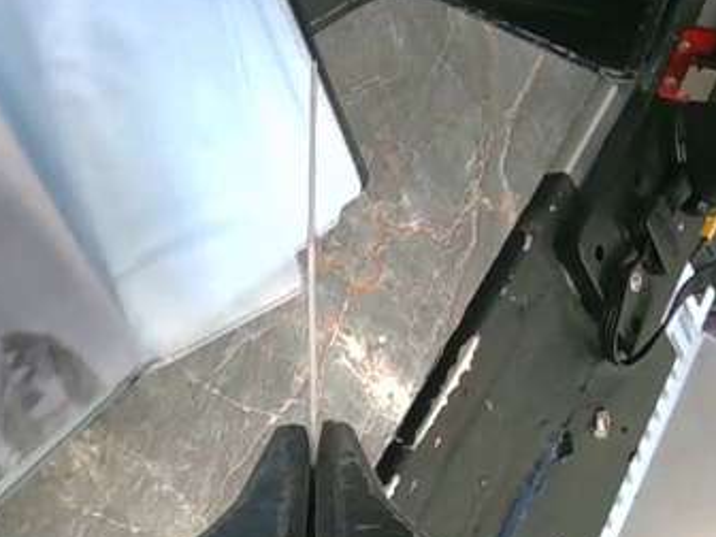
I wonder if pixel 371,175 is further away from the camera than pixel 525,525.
no
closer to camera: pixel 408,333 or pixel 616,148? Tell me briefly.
Pixel 408,333.
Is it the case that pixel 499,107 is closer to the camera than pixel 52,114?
no
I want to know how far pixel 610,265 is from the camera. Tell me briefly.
That's 349 mm.
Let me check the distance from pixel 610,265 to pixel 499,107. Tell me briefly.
Around 79 mm.
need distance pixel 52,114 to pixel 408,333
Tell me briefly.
roughly 132 mm
